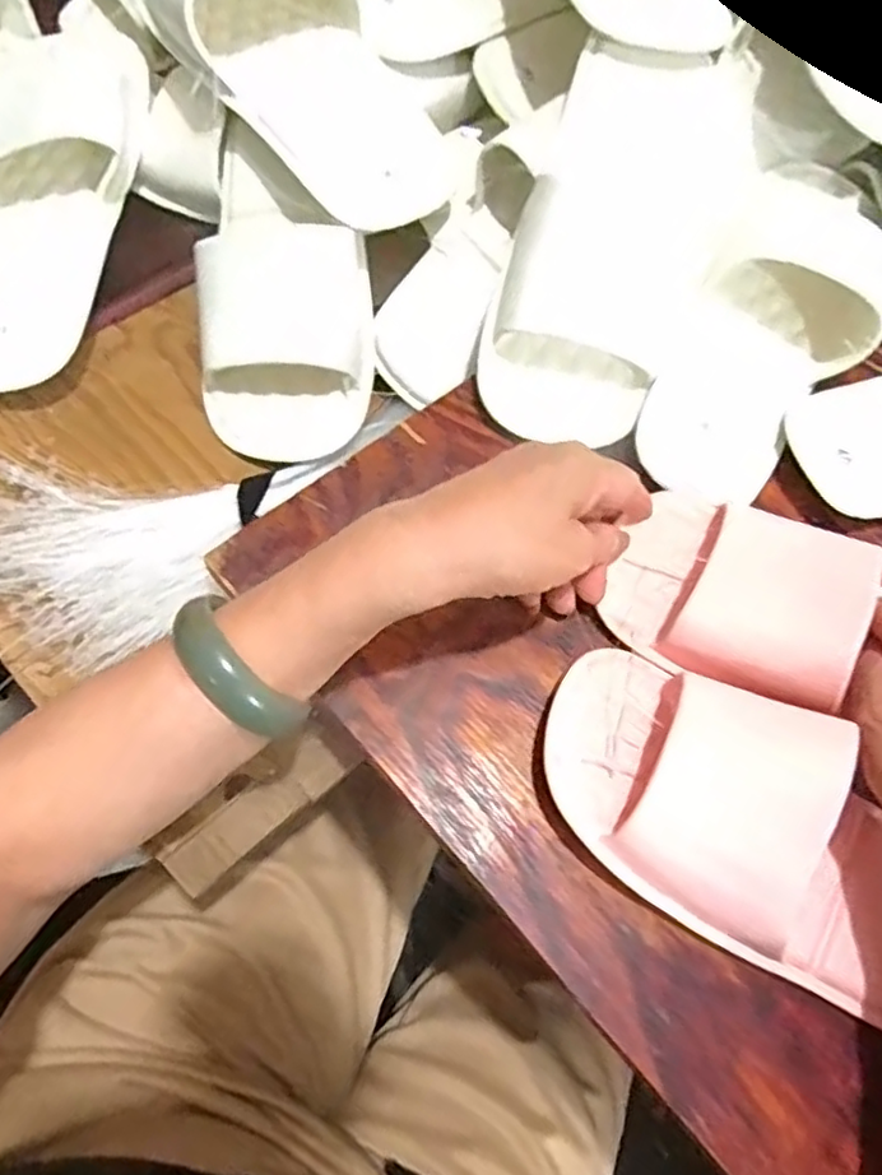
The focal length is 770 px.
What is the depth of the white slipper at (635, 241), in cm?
42.3
